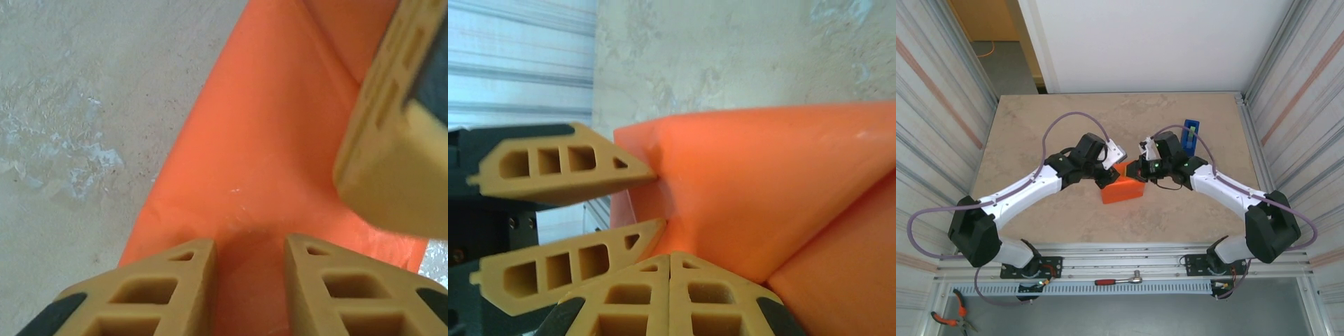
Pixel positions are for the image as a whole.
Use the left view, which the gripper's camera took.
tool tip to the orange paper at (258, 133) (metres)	0.031
